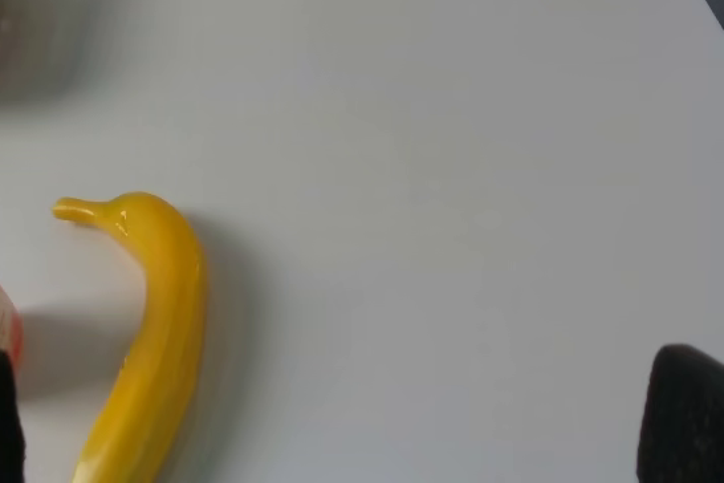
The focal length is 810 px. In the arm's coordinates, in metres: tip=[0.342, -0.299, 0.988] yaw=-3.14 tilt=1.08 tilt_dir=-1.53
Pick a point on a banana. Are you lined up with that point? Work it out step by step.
Banana: at (133, 433)
Where the gripper would land if it went straight down: below the picture
Offset right in the picture: about -0.084 m
Offset up in the picture: about 0.081 m
Picture right, in the arm's axes = (cos(yaw), sin(yaw)) = (cos(-3.14), sin(-3.14)) = (-1.000, -0.002)
Picture up, in the arm's axes = (-sin(yaw), cos(yaw)) = (0.002, -1.000)
Move = offset right * picture right + offset up * picture up = -0.084 * (-1.000, -0.002) + 0.081 * (0.002, -1.000) = (0.084, -0.081) m
New position = tip + move = (0.342, -0.299) + (0.084, -0.081) = (0.426, -0.380) m
Distance to move = sqrt(0.084^2 + (-0.081)^2) = 0.117 m
Lined up (within 0.02 m)? 0.117 >= 0.02, so no
